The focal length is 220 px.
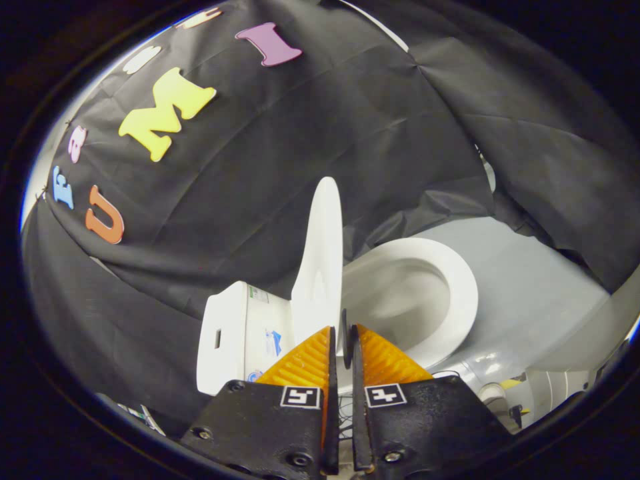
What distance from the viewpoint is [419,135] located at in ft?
2.384

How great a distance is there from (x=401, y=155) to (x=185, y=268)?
129.1 cm

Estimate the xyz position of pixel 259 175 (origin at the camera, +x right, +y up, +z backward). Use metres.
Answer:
(-0.259, 0.308, -0.834)

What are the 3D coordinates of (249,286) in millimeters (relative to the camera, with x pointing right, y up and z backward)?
(-203, -149, -577)

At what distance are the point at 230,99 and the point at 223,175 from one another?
0.372 meters

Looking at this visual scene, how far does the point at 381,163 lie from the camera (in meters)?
0.893

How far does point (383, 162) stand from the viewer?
88.9 centimetres

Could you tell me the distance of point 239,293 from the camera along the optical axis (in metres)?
0.536

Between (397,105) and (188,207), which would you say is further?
(188,207)

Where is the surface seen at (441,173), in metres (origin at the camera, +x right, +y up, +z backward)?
(0.547, 0.357, -0.830)

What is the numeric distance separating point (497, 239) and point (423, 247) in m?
0.569

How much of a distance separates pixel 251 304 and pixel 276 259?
63.8 cm

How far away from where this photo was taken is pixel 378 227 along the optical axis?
45.32 inches

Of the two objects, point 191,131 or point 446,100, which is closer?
point 446,100

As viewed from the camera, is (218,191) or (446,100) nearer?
(446,100)

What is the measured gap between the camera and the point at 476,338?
0.504 metres

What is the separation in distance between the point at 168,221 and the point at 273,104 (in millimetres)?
752

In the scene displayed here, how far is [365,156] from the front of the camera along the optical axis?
2.866 ft

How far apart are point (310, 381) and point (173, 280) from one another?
51.81 inches

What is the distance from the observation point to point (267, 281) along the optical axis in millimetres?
1256

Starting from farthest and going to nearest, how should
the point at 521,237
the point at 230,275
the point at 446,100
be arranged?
the point at 230,275 → the point at 521,237 → the point at 446,100

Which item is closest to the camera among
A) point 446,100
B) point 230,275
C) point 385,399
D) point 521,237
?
point 385,399

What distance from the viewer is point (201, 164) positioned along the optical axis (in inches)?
28.52
